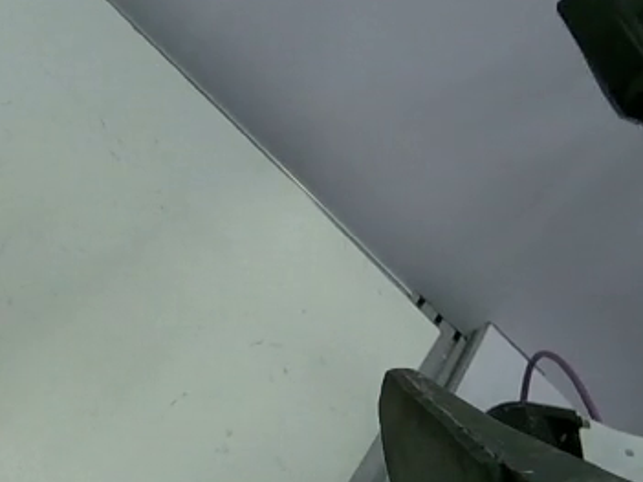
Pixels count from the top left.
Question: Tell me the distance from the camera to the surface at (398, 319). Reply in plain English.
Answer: The surface at (398, 319) appears at a camera distance of 80.8 centimetres.

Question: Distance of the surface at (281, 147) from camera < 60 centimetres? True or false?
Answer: false

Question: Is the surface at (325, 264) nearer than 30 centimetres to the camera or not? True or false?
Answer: false

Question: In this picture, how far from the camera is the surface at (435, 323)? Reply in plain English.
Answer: In camera coordinates, the surface at (435, 323) has a depth of 88.3 centimetres.

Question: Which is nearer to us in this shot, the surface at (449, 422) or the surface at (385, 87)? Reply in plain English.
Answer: When the surface at (449, 422) and the surface at (385, 87) are compared by distance to the camera, the closer is the surface at (449, 422).

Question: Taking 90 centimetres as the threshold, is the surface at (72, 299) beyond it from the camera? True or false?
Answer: false

